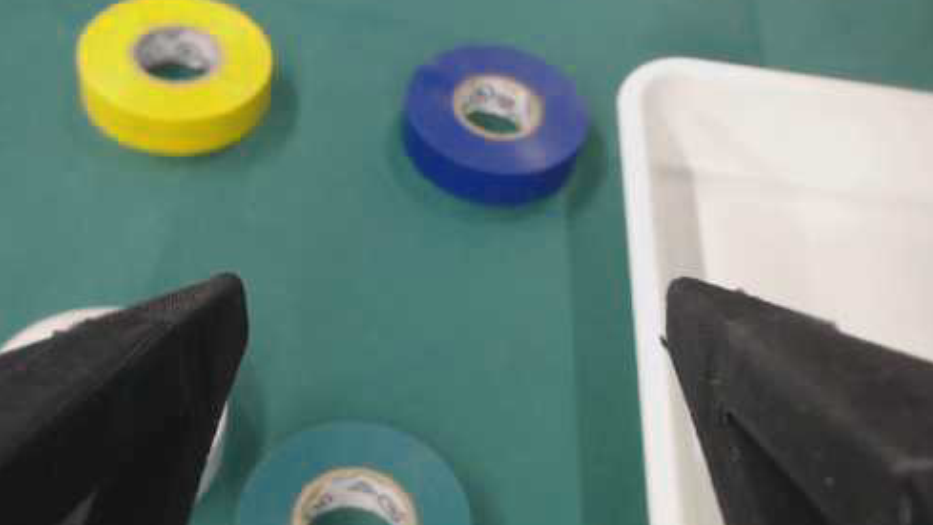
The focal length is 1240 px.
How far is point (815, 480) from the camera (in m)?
0.10
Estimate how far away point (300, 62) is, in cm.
51.3
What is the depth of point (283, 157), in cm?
47.9
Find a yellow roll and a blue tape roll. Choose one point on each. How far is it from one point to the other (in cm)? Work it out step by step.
Yellow roll: pixel (172, 65), depth ~ 49.6 cm
Blue tape roll: pixel (519, 163), depth ~ 47.3 cm
Gap in the image plane ~ 14.4 cm
Depth gap = 49.6 - 47.3 = 2.3 cm
Straight-line distance = sqrt(gap in the image plane**2 + depth gap**2) = sqrt(14.4**2 + 2.3**2) = 14.6 cm
